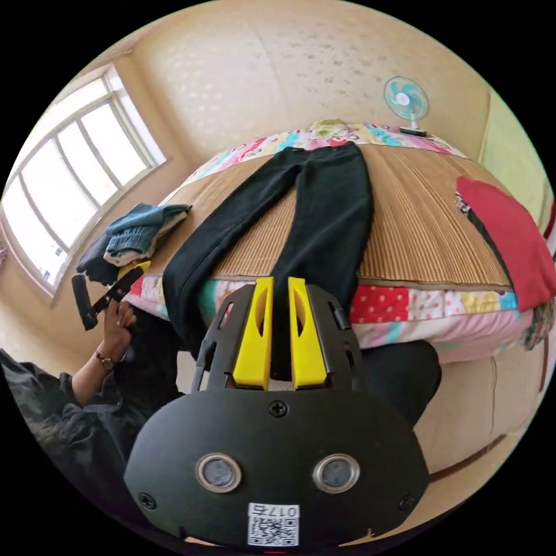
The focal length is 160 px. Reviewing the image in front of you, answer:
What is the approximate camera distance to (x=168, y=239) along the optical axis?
505 millimetres

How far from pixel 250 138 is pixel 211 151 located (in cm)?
51.6

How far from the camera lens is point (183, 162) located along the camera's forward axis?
1.35 m

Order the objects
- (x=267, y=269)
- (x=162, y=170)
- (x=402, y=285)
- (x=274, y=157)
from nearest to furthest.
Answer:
(x=402, y=285)
(x=267, y=269)
(x=274, y=157)
(x=162, y=170)

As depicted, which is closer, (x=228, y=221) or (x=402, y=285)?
(x=402, y=285)

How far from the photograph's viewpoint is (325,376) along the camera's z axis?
60mm

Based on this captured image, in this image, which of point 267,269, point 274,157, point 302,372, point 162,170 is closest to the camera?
point 302,372

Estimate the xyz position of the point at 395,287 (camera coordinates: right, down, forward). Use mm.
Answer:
(161, 5, 186)

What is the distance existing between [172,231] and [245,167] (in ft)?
1.49

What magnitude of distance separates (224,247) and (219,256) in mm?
24

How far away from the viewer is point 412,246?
7.79 inches

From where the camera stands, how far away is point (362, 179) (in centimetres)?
30.9

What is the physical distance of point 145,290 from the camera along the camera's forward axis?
409mm

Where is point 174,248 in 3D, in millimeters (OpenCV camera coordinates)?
(-323, -113, 449)

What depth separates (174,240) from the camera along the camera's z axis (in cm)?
48.0

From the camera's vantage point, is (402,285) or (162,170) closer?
(402,285)

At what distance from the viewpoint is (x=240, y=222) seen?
36.9 centimetres

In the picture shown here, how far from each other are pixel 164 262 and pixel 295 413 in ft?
1.71

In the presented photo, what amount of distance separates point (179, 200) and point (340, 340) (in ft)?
3.39

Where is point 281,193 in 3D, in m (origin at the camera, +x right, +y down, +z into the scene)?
(0.015, -0.243, 0.399)

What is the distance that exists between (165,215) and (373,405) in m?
0.61

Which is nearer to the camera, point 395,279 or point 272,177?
point 395,279

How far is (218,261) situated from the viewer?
1.085ft
